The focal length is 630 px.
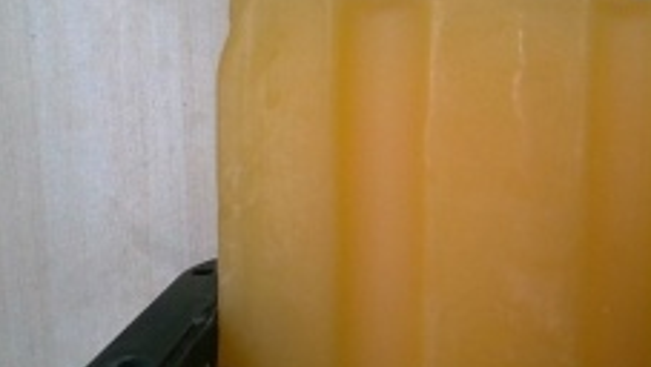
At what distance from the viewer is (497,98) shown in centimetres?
6.8

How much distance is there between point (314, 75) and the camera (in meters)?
0.074

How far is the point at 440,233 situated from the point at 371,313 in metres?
0.013

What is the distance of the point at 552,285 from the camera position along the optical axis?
0.222 feet

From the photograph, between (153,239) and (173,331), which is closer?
(173,331)

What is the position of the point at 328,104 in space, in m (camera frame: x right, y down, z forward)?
(0.001, -0.009, 0.074)

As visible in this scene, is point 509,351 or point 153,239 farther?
point 153,239

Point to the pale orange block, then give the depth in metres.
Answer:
(497, 288), 0.068 metres

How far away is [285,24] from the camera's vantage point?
75 mm

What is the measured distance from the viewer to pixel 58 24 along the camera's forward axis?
0.200 metres

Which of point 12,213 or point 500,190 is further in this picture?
point 12,213

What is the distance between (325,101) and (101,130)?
0.139 metres

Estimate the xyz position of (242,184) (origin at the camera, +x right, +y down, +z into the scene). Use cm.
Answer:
(-0.9, 0.0, 7.6)

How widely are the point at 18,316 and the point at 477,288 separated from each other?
16.6cm

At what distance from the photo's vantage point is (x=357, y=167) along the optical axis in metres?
0.073

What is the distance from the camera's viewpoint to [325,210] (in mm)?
74

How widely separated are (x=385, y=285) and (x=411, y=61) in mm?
26

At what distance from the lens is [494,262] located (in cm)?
6.8
